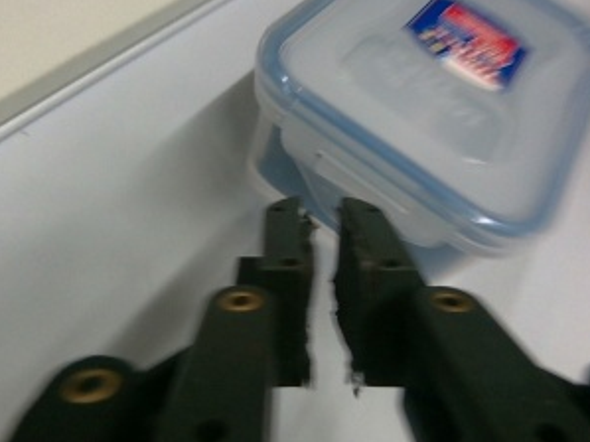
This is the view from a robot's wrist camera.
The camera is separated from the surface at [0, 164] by 13.2 cm.
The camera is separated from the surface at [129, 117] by 15.2 cm.
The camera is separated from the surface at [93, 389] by 5.7 cm.
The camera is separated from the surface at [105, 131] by 14.7 cm.
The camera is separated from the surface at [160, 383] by 6.4 cm.
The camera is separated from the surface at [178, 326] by 12.2 cm.
